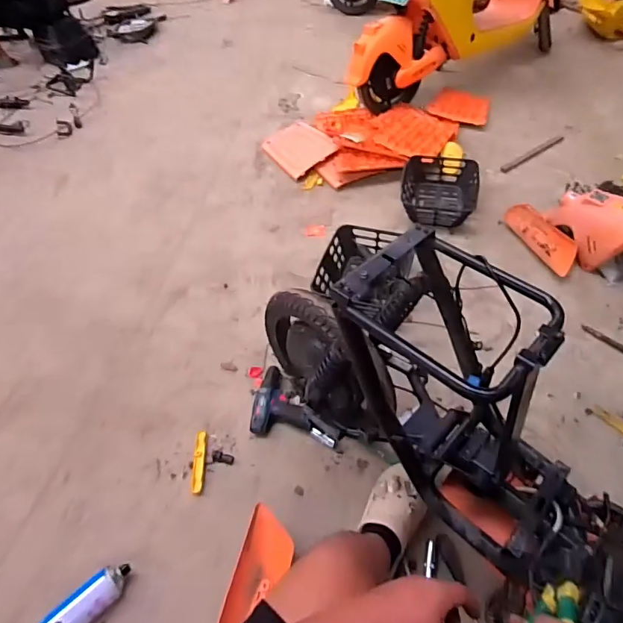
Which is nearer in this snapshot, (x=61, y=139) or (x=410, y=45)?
(x=410, y=45)

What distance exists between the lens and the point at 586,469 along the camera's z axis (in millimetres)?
1121

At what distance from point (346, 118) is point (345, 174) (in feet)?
1.759

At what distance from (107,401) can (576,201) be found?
63.84 inches

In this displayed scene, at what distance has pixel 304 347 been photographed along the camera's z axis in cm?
108.1

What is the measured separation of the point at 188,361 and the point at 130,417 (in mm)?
212

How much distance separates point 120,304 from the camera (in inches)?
61.61

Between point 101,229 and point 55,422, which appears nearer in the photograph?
point 55,422

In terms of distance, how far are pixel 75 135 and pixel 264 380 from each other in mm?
1918

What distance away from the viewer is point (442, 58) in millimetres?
2209

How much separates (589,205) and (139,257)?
159.4 cm

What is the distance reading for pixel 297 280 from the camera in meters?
1.569

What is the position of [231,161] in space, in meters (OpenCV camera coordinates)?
(-0.376, -0.718, 2.127)

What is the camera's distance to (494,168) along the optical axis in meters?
1.957

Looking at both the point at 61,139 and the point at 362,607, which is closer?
the point at 362,607

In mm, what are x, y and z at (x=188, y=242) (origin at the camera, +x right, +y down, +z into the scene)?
(-467, -273, 1750)

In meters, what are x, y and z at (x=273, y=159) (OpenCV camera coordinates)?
(-0.175, -0.712, 2.067)

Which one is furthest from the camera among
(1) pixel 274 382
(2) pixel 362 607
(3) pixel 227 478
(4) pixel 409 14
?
(4) pixel 409 14

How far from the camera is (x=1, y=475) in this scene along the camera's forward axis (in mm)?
1236

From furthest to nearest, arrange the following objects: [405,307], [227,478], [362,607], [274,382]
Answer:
1. [274,382]
2. [227,478]
3. [405,307]
4. [362,607]

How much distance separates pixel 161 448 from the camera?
1.223 m

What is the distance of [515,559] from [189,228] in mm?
1518

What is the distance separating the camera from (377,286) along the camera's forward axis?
0.701 metres
